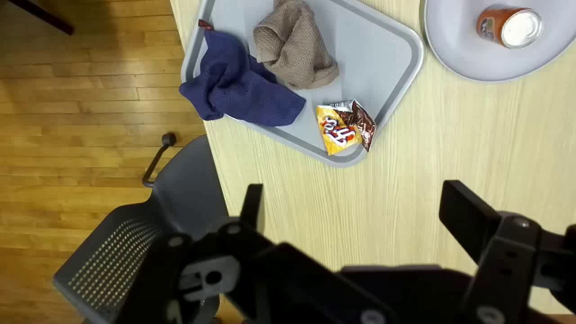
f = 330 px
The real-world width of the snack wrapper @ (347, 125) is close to 10.8 centimetres.
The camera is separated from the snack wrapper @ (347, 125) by 64.8 centimetres.
